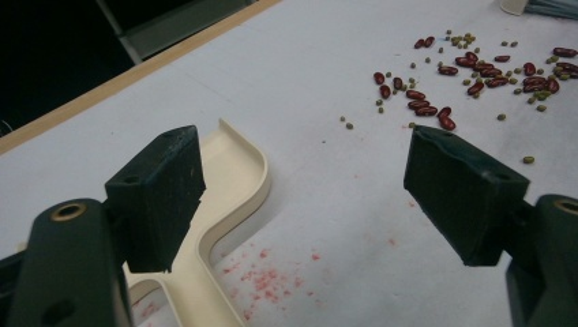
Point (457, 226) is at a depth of 8.5 cm.
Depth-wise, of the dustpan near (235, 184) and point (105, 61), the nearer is the dustpan near (235, 184).
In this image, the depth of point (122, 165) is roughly 27.4 cm.
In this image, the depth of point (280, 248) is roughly 18.5 cm.
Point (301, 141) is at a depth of 24.6 cm.
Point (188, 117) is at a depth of 30.4 cm.
